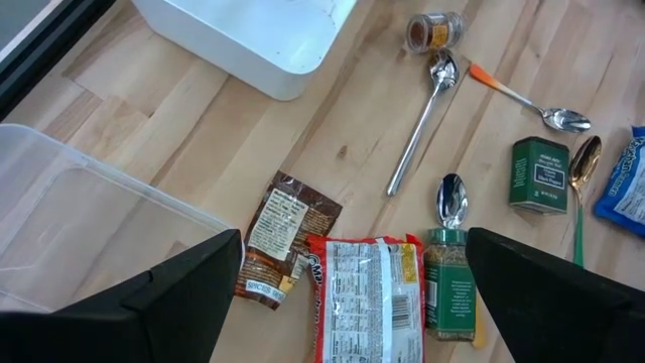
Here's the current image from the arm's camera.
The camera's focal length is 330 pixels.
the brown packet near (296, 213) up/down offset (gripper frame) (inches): down: 3.2
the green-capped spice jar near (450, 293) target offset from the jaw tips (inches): right: 4.4, down: 6.0, forward: 6.4
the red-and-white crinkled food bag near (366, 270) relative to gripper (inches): right: 1.1, down: 5.0, forward: 6.6
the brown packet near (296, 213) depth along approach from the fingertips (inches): 7.9
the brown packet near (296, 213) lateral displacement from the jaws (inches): left: 1.5
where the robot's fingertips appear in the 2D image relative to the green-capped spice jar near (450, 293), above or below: above
